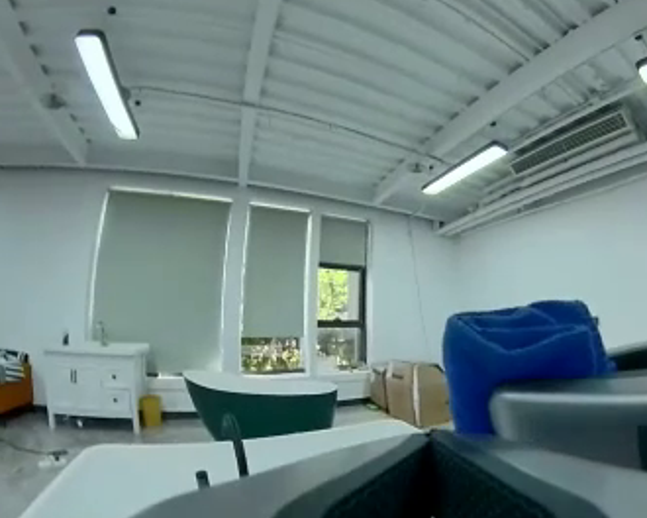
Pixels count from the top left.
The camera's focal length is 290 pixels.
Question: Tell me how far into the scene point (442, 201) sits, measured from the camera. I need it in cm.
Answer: 402 centimetres

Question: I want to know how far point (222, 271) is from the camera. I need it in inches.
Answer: 150 inches

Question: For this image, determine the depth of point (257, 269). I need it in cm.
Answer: 391 centimetres

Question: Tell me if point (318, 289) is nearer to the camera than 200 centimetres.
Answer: nope

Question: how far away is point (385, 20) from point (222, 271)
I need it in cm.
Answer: 313 centimetres

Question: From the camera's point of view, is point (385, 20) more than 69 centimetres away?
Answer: yep

